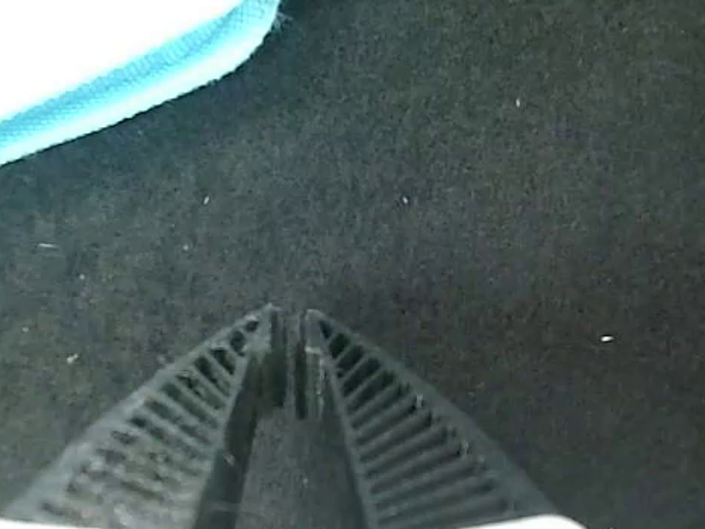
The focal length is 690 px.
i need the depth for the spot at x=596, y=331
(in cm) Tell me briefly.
About 14.0 cm.

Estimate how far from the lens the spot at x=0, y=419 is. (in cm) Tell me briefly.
Around 14.3 cm.

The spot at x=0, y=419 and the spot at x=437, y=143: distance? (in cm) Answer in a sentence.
It comes to 10.7 cm.

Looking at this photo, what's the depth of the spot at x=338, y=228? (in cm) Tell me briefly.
Maybe 14.1 cm.

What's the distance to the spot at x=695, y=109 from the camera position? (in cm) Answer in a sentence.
The depth is 13.9 cm.

